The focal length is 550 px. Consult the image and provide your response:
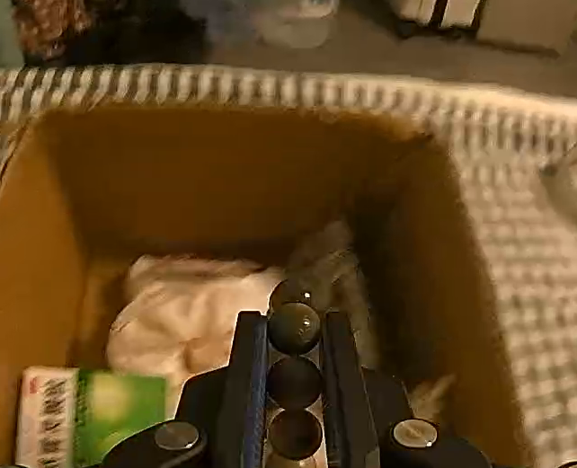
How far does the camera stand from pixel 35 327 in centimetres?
27.1

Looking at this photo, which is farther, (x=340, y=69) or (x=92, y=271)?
(x=340, y=69)

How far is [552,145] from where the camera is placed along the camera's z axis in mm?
490

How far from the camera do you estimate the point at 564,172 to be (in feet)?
1.548

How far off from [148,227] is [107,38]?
1.248 meters

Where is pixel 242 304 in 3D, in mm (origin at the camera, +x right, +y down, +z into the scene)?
(-26, 40, 311)

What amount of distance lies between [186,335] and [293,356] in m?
0.195

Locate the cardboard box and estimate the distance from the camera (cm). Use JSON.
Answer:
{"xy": [212, 166], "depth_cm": 30.6}

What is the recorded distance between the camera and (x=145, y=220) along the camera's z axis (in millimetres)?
338

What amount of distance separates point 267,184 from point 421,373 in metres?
0.136

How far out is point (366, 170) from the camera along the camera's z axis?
309 mm

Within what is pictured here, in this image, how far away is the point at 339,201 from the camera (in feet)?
1.077

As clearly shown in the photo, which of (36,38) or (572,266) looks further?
(36,38)

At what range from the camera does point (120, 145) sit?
29.1 centimetres

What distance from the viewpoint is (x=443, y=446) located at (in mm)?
77

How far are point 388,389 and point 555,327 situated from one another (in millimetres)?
354

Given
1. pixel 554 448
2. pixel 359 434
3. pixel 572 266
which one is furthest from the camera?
pixel 572 266

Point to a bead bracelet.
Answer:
[293, 378]

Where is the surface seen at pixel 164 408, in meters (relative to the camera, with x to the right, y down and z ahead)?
(-0.059, 0.084, 0.251)
